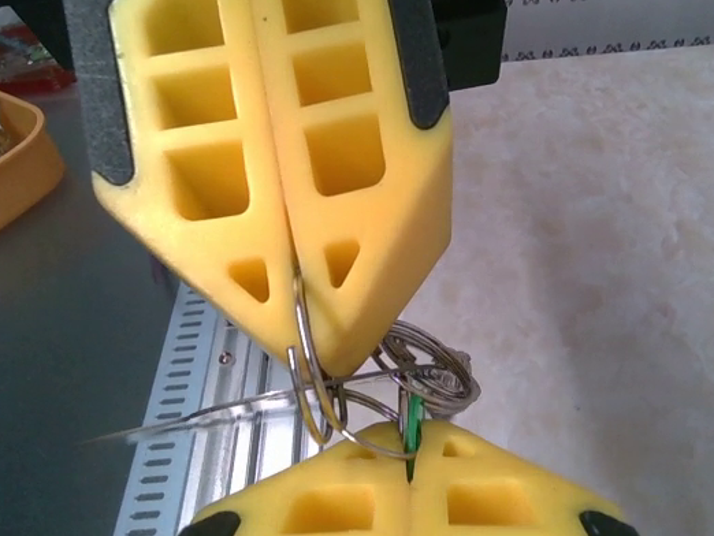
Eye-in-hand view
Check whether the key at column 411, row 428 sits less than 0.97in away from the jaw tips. Yes
